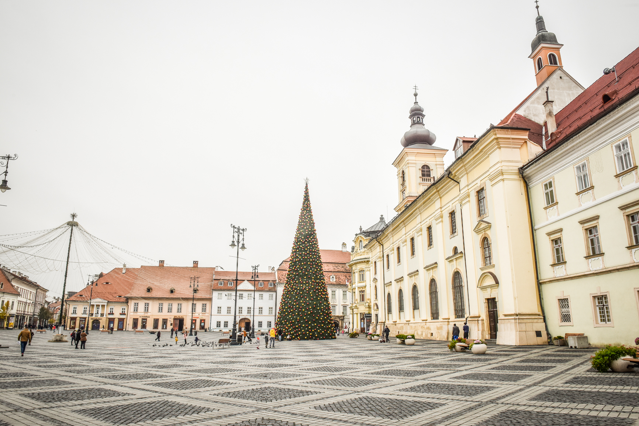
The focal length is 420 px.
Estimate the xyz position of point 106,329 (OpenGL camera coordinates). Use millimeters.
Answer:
(-38690, -21275, -76438)

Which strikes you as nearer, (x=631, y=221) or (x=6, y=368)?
(x=6, y=368)

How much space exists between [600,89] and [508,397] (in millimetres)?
20991

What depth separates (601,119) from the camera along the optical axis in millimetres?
17688

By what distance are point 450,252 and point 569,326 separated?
10991 mm

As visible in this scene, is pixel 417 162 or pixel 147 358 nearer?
pixel 147 358

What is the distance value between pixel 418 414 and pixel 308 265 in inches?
1401

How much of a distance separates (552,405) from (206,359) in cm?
1536

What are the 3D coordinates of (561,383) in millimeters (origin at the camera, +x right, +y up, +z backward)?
(5328, -3747, -9258)

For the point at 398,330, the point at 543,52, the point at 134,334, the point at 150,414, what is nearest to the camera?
the point at 150,414

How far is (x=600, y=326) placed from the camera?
58.7 feet

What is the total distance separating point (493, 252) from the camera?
23.8 metres

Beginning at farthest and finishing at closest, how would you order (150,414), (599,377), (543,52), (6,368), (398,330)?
(398,330)
(543,52)
(6,368)
(599,377)
(150,414)

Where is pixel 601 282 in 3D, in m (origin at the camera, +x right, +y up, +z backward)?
(11.95, -2.95, -17.80)

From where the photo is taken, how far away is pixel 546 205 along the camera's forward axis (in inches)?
846

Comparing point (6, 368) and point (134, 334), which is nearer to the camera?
point (6, 368)

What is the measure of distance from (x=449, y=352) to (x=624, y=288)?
7.66 meters

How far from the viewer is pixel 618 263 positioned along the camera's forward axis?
16.9 m

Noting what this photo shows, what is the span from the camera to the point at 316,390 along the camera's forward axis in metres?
9.18

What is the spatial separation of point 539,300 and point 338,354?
10.7 metres

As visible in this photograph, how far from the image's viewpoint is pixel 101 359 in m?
18.6

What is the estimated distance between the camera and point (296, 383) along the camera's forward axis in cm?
1043

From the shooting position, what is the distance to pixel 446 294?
3036cm
